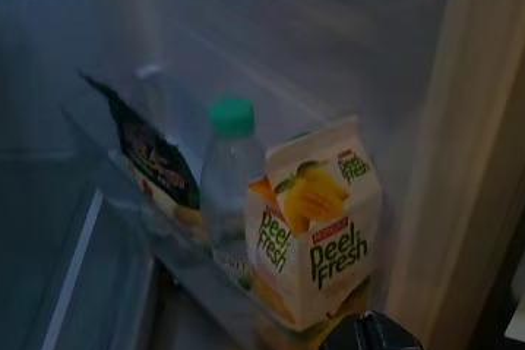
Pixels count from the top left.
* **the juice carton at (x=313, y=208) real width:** 80 millimetres
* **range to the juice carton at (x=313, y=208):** 324 millimetres
